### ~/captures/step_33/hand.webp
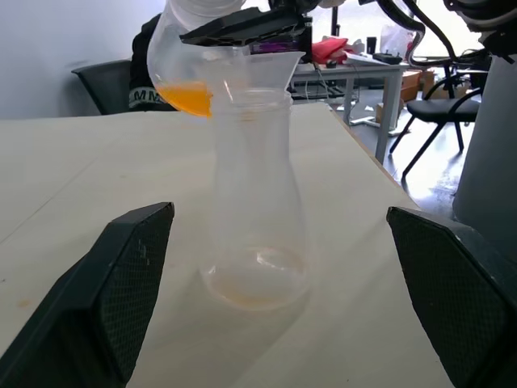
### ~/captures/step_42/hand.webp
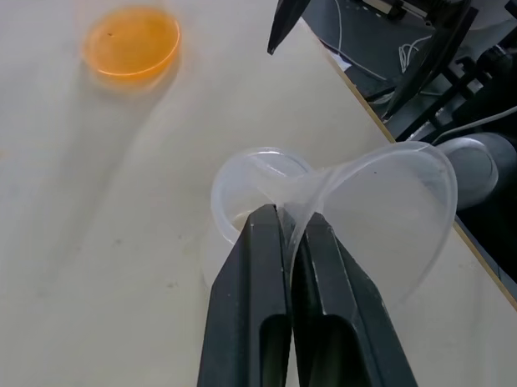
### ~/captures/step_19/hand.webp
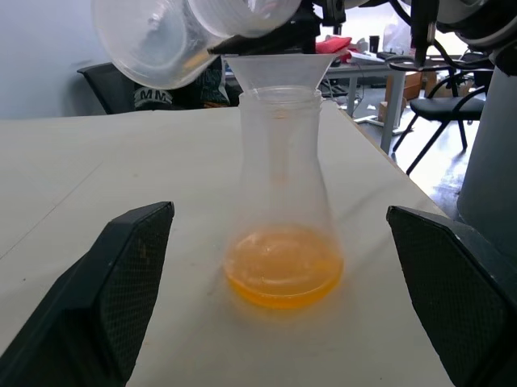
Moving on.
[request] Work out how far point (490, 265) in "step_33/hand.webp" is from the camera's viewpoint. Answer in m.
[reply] 0.062
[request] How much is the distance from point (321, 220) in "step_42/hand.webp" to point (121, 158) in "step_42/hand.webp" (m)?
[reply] 0.265
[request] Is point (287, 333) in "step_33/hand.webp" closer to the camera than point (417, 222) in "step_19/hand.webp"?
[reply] no
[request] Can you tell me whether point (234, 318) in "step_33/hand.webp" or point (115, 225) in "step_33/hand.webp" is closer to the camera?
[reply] point (115, 225) in "step_33/hand.webp"
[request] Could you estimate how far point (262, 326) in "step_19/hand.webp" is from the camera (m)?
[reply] 0.203
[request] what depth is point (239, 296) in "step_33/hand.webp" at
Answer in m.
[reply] 0.224
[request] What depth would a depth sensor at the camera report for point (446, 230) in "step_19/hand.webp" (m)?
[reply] 0.074
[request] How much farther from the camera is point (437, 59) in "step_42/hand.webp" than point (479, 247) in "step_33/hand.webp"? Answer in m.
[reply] 0.121
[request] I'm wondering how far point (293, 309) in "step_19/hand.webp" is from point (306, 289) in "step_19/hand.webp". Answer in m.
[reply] 0.016
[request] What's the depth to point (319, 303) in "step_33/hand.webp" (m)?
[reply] 0.217
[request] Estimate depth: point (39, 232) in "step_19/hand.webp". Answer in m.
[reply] 0.318
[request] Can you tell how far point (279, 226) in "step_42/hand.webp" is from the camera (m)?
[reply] 0.075
